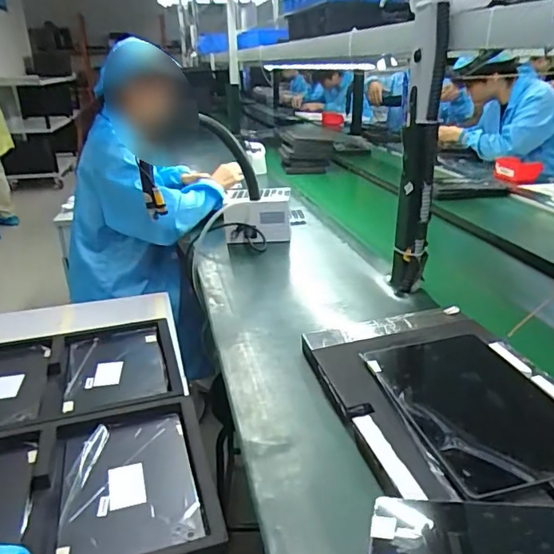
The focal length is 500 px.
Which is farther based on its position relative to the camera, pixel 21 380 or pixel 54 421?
pixel 21 380

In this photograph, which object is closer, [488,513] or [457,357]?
[488,513]

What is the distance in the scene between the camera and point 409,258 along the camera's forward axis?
0.874 meters

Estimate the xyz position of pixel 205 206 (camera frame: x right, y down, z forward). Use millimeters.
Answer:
(-178, -176, 1255)

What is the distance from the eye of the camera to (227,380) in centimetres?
69.3

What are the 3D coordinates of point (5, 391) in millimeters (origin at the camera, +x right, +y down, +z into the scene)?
(-460, 194, 854)

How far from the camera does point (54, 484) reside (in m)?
0.664

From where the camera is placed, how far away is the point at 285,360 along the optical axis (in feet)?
2.399

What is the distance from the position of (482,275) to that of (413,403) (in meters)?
0.601

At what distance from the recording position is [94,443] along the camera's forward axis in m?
0.729

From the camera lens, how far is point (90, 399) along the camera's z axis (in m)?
0.820

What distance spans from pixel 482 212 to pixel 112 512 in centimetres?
124.5

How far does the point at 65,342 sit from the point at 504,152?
161.2cm

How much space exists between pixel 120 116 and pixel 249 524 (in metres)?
1.108

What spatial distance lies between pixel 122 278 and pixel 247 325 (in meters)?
0.707

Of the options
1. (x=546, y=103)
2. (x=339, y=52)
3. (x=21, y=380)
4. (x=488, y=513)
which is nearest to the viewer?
(x=488, y=513)

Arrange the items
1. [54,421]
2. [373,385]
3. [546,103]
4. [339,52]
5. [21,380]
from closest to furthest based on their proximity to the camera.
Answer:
[373,385]
[54,421]
[21,380]
[339,52]
[546,103]

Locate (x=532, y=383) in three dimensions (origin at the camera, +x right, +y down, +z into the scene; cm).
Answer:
(30.2, 12.6, 59.4)

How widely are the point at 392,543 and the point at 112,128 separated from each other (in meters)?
1.106

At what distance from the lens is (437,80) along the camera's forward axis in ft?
2.388

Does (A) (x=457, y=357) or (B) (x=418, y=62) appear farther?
(B) (x=418, y=62)

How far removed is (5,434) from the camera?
2.408 ft

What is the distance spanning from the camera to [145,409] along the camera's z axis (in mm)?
788
